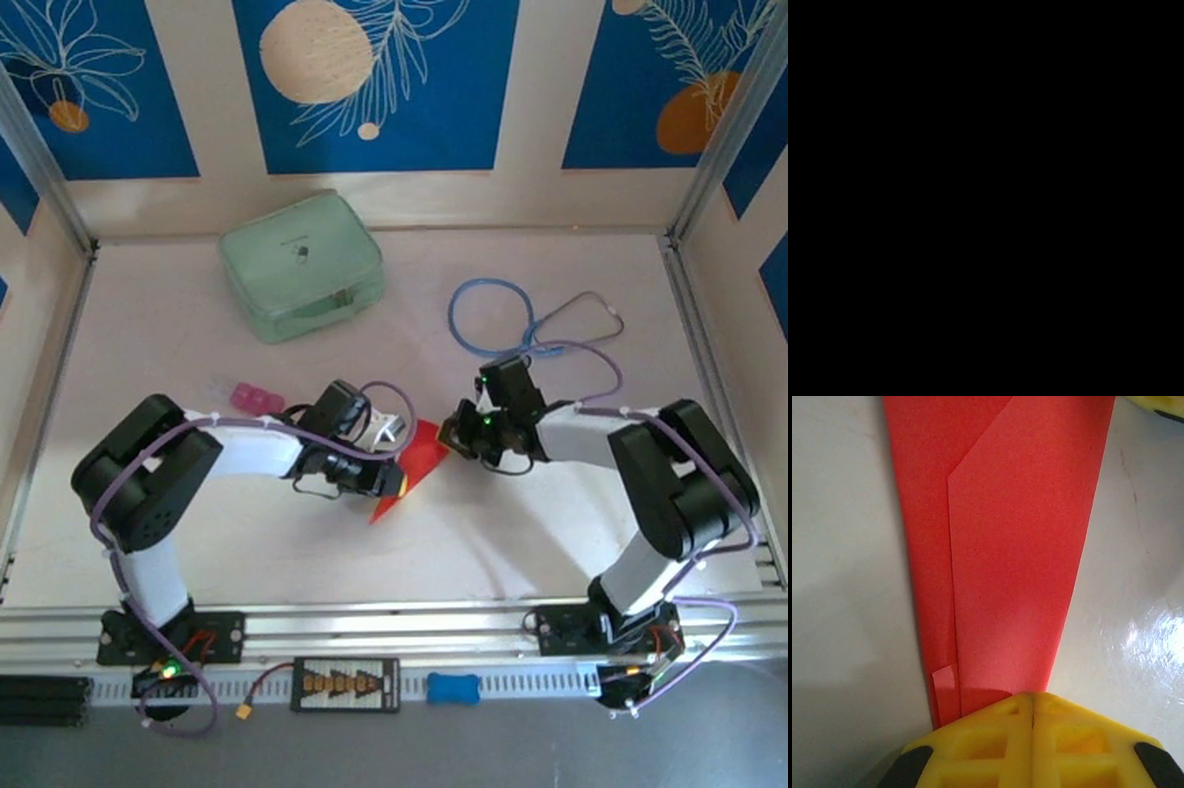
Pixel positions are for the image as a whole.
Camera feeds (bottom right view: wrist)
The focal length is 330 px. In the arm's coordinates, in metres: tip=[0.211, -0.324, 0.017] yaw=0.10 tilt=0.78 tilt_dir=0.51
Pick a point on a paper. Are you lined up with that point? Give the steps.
Paper: at (1012, 557)
Spot straight below the gripper: (1026, 706)
Gap right in the image ≈ -0.007 m
Gap up in the image ≈ 0.044 m
Image right, in the arm's axes = (cos(yaw), sin(yaw)) = (cos(0.10), sin(0.10)) = (0.995, 0.100)
Image up, in the arm's axes = (-sin(yaw), cos(yaw)) = (-0.100, 0.995)
Move = gap right * image right + gap up * image up = -0.007 * (0.995, 0.100) + 0.044 * (-0.100, 0.995) = (-0.011, 0.043) m
Goal = tip + move = (0.211, -0.324) + (-0.011, 0.043) = (0.200, -0.281) m
Length of the move = sqrt((-0.011)^2 + 0.043^2) = 0.044 m
Lined up (within 0.02 m)? 0.044 >= 0.02, so no
